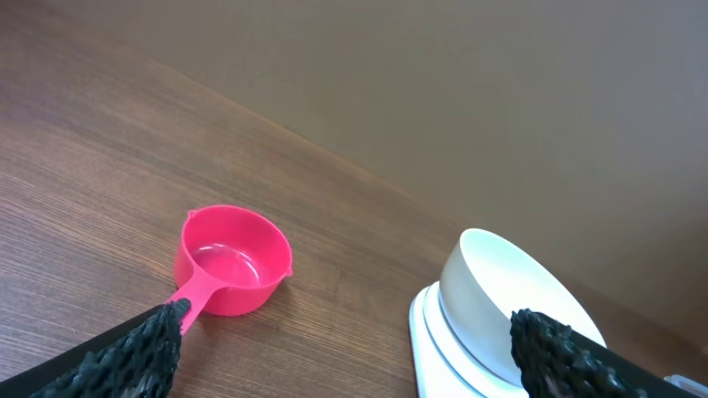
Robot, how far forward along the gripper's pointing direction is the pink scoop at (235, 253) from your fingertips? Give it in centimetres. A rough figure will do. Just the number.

20

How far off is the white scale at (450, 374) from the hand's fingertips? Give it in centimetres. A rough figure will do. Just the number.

27

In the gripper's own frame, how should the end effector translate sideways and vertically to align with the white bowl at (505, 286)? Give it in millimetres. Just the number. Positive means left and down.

-176, 205

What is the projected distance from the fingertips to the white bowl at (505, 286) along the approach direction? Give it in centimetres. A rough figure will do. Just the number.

26

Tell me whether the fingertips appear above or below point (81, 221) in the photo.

Below.

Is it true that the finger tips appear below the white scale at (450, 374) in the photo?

No.

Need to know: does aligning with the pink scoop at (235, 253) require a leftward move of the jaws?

Yes.

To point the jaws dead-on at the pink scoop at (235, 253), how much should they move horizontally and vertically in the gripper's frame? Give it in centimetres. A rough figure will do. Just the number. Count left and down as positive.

11, 11

